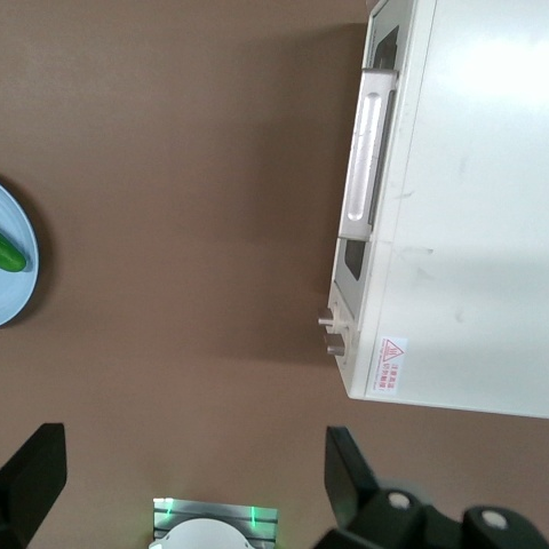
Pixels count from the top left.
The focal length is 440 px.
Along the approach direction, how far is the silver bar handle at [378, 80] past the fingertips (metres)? 0.201 m.
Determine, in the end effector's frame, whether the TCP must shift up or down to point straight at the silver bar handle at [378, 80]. Up.
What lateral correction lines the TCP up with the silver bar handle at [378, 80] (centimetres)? 11.9 cm right.
